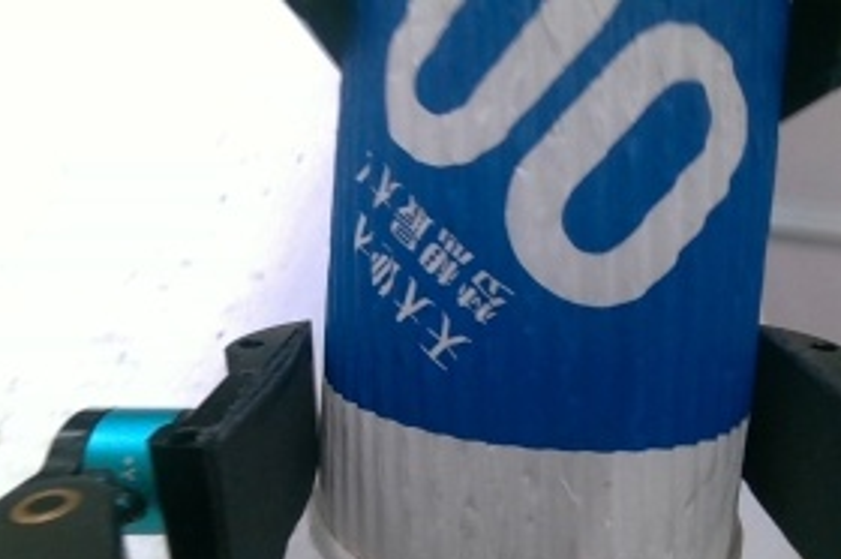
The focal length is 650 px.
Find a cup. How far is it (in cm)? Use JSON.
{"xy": [539, 317], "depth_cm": 7.2}
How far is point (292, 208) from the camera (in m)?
0.29
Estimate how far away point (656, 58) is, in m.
0.07
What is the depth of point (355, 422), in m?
0.09
